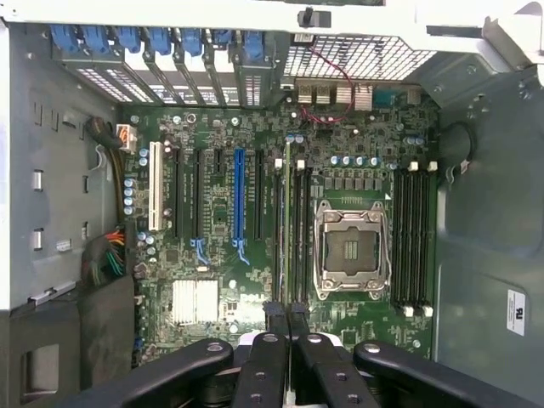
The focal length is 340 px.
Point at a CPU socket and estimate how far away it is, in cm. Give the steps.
Pixel: (352, 263)
Edges: (352, 210), (352, 291)
Size in pixels = 291 - 210 = 81 px
Real size ≈ 8.3 cm
Distance from the camera = focal length · real size / size in pixels = 340 · 8.3 / 81 = 34.8 cm
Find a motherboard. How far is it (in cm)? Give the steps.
Pixel: (256, 207)
Edges: (137, 230), (433, 223)
Size in pixels = √((433 - 137)² + (230 - 223)²) = 296 px
Real size ≈ 30.6 cm
Distance from the camera = focal length · real size / size in pixels = 340 · 30.6 / 296 = 35.1 cm
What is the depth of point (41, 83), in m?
0.216
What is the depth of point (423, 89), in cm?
32.7
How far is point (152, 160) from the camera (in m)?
0.322
